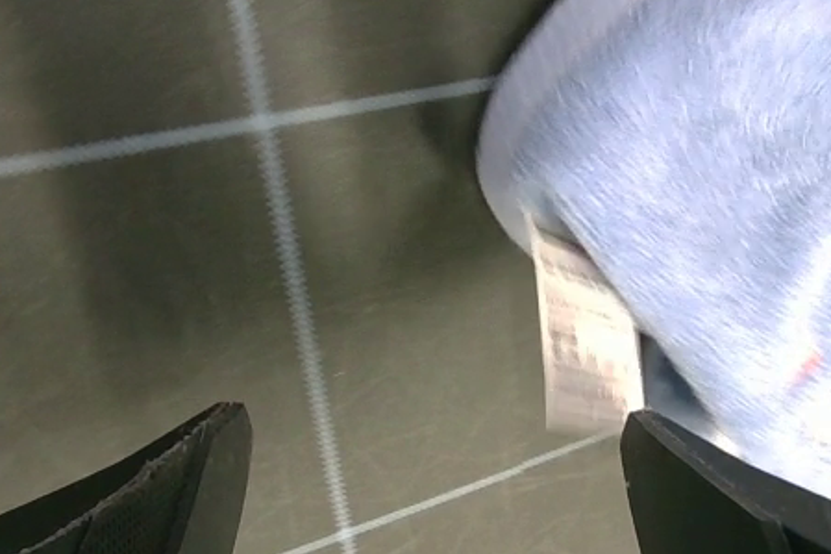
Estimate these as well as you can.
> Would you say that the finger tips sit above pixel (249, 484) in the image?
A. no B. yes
B
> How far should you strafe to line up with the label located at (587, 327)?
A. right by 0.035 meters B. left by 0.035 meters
A
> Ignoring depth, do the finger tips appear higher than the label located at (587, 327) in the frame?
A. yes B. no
B
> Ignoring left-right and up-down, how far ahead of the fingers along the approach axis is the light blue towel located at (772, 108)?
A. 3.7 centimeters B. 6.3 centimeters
B
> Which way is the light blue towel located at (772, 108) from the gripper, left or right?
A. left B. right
B
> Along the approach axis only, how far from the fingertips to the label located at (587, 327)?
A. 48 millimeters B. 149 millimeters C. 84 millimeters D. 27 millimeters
D
